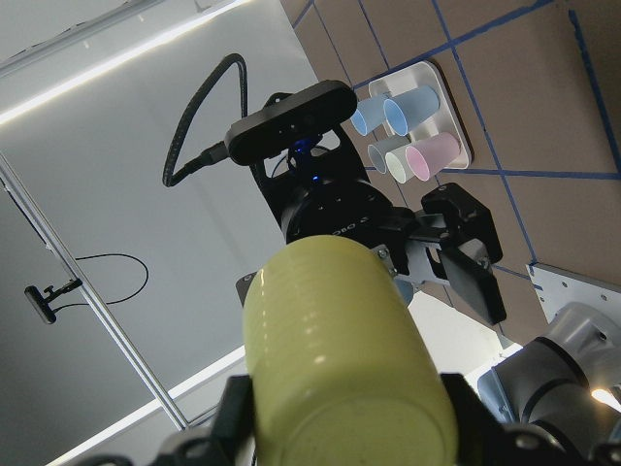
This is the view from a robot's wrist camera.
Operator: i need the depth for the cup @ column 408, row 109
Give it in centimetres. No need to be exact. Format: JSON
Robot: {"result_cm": 83}
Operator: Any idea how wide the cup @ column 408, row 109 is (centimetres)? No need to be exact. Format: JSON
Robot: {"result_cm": 6}
